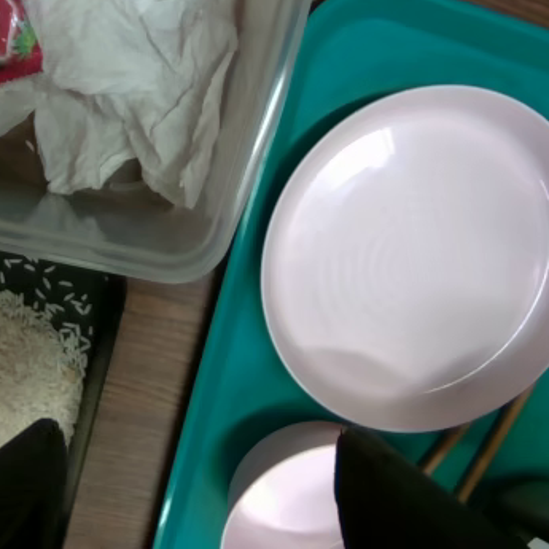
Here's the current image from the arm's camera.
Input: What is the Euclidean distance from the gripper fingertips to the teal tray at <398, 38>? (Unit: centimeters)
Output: Approximately 24.8 cm.
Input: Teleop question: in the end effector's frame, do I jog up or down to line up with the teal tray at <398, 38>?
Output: Up.
